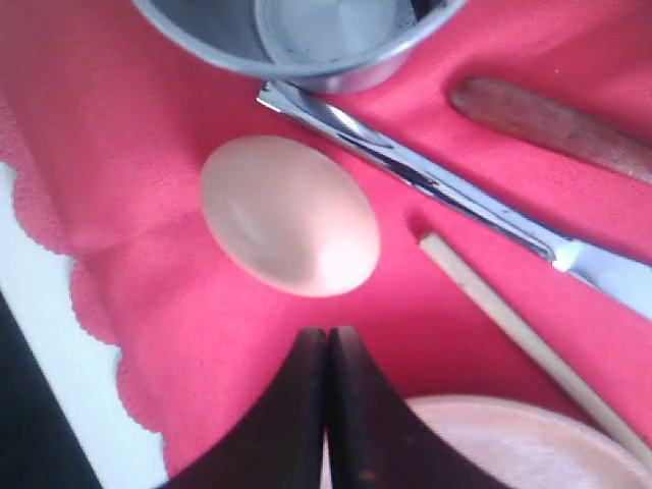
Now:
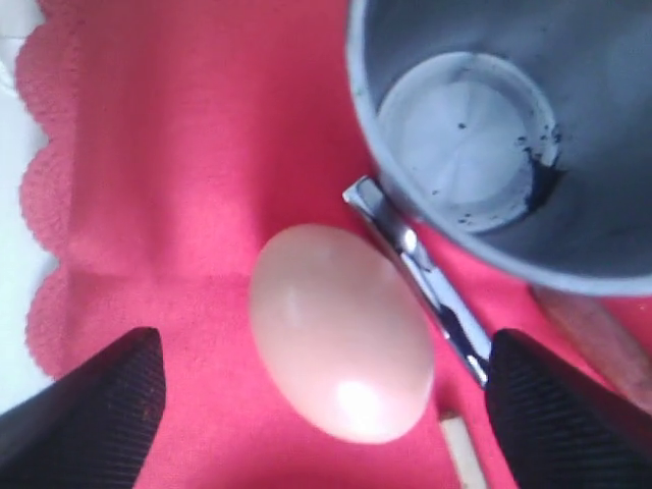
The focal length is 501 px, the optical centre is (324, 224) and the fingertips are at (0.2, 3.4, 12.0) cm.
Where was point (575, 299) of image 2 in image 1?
[486, 87]
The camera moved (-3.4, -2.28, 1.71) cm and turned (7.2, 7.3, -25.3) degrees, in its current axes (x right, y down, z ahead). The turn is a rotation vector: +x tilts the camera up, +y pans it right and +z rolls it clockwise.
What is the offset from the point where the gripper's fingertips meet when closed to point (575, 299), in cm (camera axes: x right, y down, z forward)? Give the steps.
Match in image 1: (486, 87)
Lens distortion: small
Corrected for the turn = (486, 87) rotated by (-7.2, -7.3, 25.3) degrees = (445, 218)
Parallax in x = 445 − 575 = -130 px
Pixels from centre = 445 − 324 = 121 px
Depth = (focal length × move right − pixels from centre × move ahead) ÷ parallax = (501 × (-3.4) − 121 × 1.71) ÷ (-130) = (-1703.4 − 206.91) ÷ (-130) = -1910.31 ÷ (-130) = 14.7 cm
Right of the camera = (x − centre x) × depth ÷ focal length = (575 − 324) × 14.7 ÷ 501 = 7.4 cm
Down from the camera = (y − centre y) × depth ÷ focal length = (299 − 224) × 14.7 ÷ 501 = 2.2 cm
Offset = (right, down, depth) − fingertips = (7.4, 2.2, 14.7) − (0.2, 3.4, 12.0) = (7.2, -1.2, 2.7) cm
Between the fingers? no
